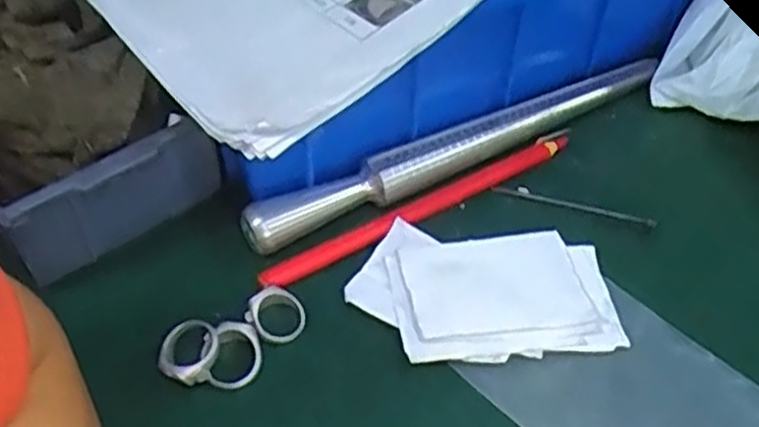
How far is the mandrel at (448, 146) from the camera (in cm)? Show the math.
Endpoints: (244, 235), (653, 75)
Real span: about 20.9 cm
Span in the image = sqrt((653 - 244)^2 + (235 - 75)^2) = 439 px
Focal length: about 760 px
Distance = focal length * real span / span in the image = 760 * 20.9 / 439 = 36.2 cm
